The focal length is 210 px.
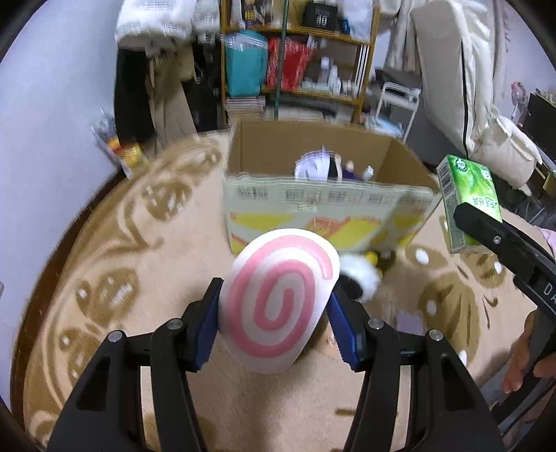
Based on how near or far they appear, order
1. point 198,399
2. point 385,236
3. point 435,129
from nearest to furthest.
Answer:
point 198,399 < point 385,236 < point 435,129

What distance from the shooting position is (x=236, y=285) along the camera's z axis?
0.323ft

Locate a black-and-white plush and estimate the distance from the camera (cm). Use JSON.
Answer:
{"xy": [361, 278], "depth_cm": 20.0}

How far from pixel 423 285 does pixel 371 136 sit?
0.761ft

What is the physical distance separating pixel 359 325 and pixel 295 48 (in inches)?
41.17

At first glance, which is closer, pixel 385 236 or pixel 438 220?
pixel 385 236

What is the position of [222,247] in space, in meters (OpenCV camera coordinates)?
(-0.064, 0.026, 0.259)

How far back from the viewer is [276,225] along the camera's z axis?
209 millimetres

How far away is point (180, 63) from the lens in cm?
70.6

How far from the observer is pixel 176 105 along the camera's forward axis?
823 mm

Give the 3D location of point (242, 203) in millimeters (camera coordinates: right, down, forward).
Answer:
(-28, -20, 183)

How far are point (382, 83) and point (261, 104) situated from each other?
22.74 inches

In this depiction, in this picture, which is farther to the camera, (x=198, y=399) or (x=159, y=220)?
(x=159, y=220)

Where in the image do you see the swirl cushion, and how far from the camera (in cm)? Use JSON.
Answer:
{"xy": [278, 303], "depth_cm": 9.8}

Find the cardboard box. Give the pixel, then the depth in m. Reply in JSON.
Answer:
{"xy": [323, 209], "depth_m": 0.195}

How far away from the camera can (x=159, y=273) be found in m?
0.228

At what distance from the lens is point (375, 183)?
341 millimetres

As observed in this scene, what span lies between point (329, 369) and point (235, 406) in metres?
0.100

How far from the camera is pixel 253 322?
9.4cm

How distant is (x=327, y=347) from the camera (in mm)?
190
